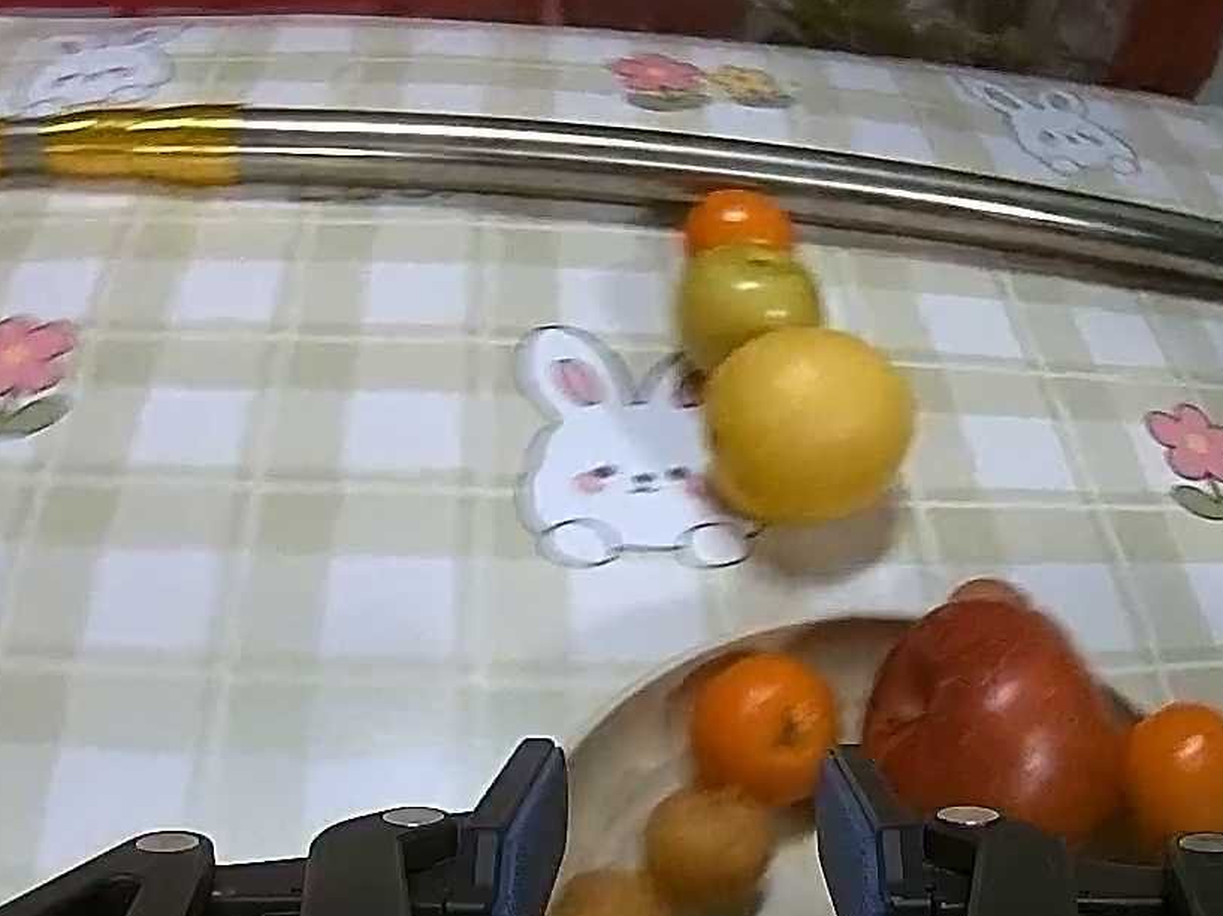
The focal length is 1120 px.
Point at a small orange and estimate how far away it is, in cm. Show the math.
Position in the image: (736, 221)
Edges: (683, 225), (788, 216)
Size in the image = √((788 − 683)² + (225 − 216)²) = 105 px
Actual size ≈ 3.5 cm
Distance = focal length × actual size ÷ size in the image = 1120 × 3.5 ÷ 105 = 37.3 cm
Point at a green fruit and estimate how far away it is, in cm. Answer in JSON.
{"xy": [748, 293], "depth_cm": 32.6}
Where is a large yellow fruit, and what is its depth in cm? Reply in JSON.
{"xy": [808, 423], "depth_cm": 28.9}
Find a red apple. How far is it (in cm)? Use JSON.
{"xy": [983, 719], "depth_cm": 22.1}
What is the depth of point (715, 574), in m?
0.307
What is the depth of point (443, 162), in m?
0.382
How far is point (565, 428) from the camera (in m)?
0.333
